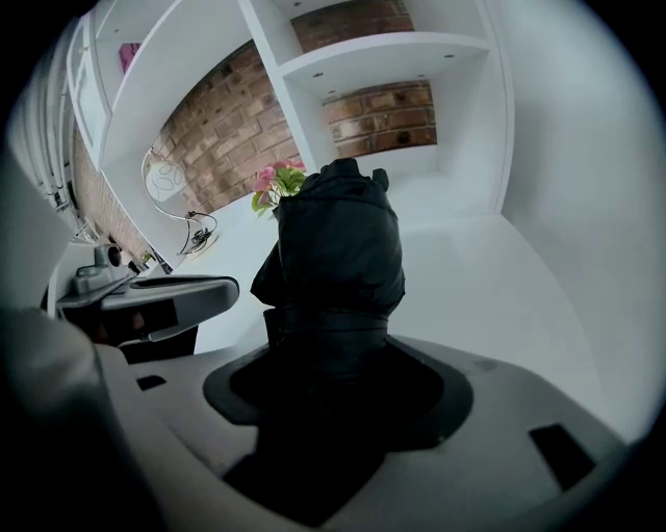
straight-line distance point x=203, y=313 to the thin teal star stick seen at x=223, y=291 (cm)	Can't see any thin teal star stick.
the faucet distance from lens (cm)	Not found.
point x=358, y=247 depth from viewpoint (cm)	8.6
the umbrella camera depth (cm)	8.5
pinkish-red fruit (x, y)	No pinkish-red fruit visible.
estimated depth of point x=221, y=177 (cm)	53.2
